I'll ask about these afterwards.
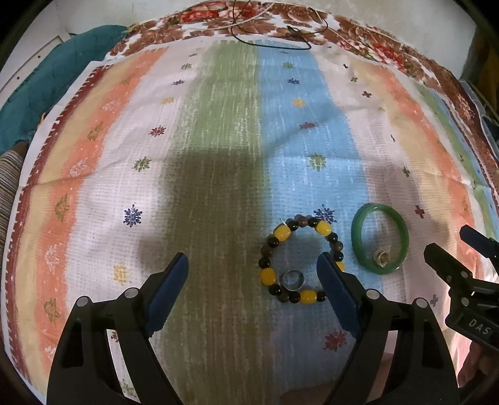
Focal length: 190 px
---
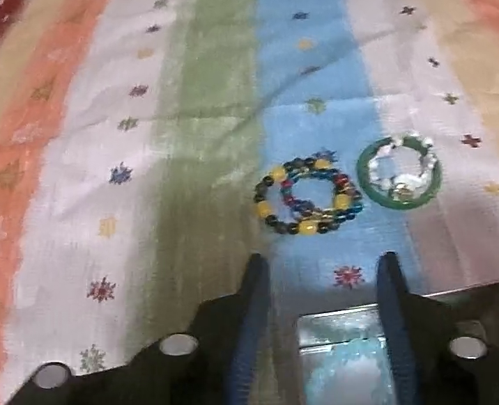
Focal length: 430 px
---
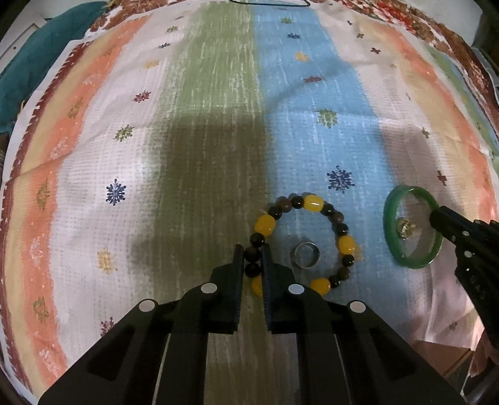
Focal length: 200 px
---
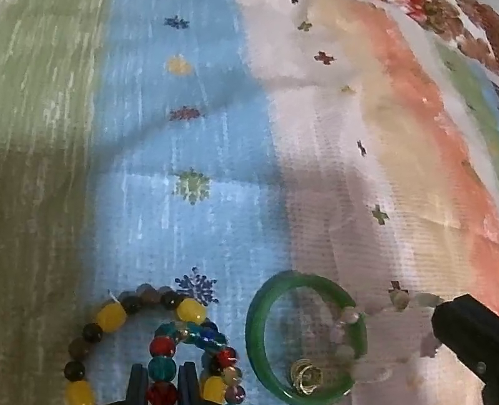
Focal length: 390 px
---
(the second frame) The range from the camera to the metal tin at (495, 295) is 23.3 cm.
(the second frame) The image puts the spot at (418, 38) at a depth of 44.5 cm.
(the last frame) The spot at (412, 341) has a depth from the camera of 22.9 cm.
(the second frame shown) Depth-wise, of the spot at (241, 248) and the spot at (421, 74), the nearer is the spot at (241, 248).
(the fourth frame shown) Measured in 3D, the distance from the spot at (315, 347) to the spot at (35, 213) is 16.4 cm.
